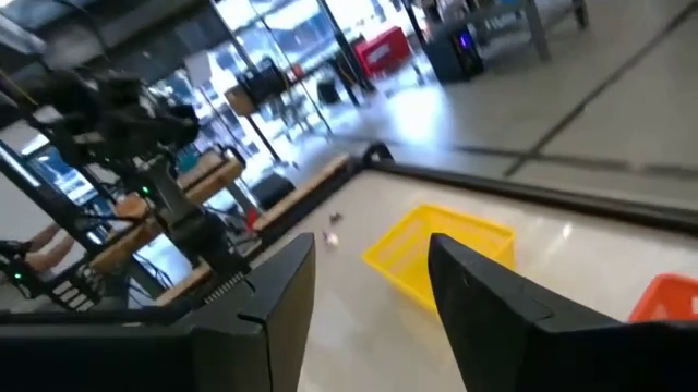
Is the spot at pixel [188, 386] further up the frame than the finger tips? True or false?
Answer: False.
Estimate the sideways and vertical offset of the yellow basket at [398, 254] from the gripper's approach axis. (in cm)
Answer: Right: 5.0 cm and down: 16.2 cm.
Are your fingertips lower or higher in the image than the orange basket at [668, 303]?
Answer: Higher.
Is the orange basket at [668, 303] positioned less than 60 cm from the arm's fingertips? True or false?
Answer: True.
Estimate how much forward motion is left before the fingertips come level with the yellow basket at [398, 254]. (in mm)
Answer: About 280 mm.
